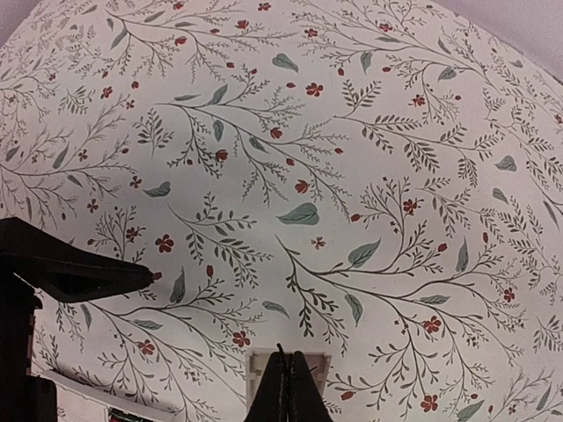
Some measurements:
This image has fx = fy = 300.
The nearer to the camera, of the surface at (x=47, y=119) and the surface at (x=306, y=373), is the surface at (x=306, y=373).
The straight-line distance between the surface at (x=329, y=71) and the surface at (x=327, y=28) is 6.6 centimetres.
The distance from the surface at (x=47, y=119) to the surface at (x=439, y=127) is 45.7 centimetres.
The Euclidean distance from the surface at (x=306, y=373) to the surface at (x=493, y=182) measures 27.8 centimetres.
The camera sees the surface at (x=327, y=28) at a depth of 29.4 centimetres.
